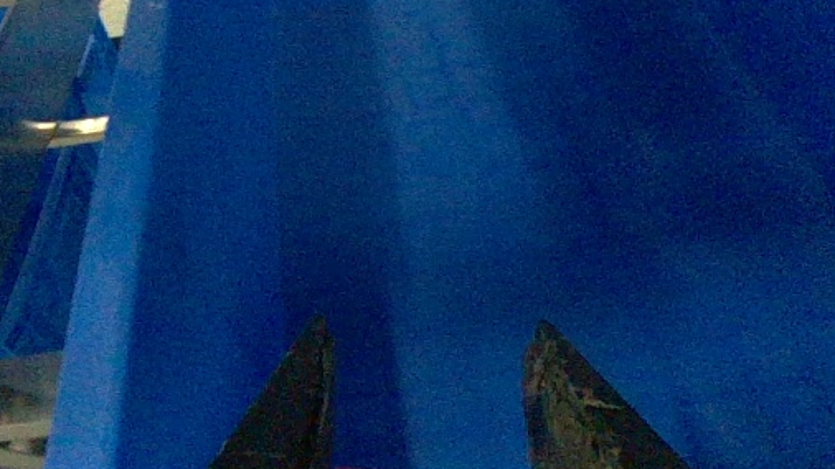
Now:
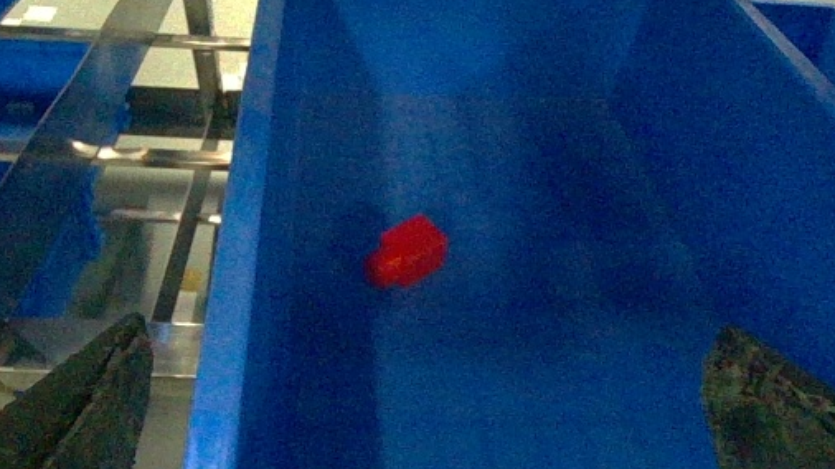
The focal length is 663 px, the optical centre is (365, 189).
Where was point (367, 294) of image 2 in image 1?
[374, 266]
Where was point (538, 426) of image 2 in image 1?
hidden
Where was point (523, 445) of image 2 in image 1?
hidden
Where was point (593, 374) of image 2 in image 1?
[685, 329]
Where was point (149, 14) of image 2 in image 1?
out of view
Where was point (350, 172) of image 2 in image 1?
[340, 106]
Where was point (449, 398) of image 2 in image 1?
[494, 394]
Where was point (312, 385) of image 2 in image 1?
hidden
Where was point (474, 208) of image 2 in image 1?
[501, 125]
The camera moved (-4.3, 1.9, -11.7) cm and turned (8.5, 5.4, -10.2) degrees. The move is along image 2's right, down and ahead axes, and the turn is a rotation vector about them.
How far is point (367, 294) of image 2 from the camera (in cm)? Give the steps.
Match in image 1: (374, 266)
Lens distortion: small
Corrected for the turn = (374, 266) rotated by (-8.5, -5.4, 10.2) degrees = (288, 363)
Disparity in x = 288 - 367 = -79 px
Pixels from centre = 288 - 365 = -77 px
Depth = (focal length * move right - pixels from centre * move ahead) / disparity = (663 * (-4.3) - (-77) * (-11.7)) / (-79) = (-2850.9 - 900.9) / (-79) = -3751.8 / (-79) = 47.5 cm
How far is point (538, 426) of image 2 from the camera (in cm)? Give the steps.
Match in image 1: hidden, so can't triangulate
Estimated depth ~ 41.0 cm
